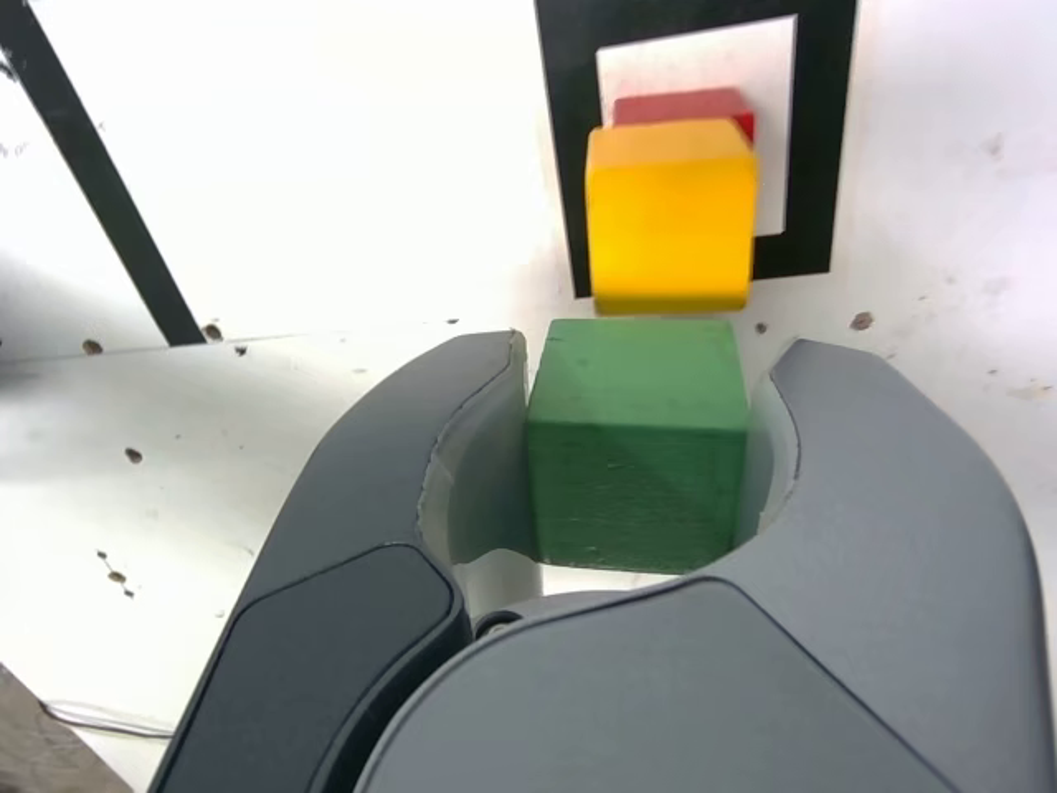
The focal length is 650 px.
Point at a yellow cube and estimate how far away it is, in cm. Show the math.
Position in the image: (673, 217)
Opposite edges: (587, 218), (755, 214)
Size in the image = sqrt((755 - 587)**2 + (218 - 214)**2) = 168 px
True size ~ 3.9 cm
Distance = focal length * true size / size in the image = 650 * 3.9 / 168 = 15.1 cm
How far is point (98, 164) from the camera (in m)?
0.248
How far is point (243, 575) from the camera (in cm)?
39.0
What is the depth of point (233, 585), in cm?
39.7
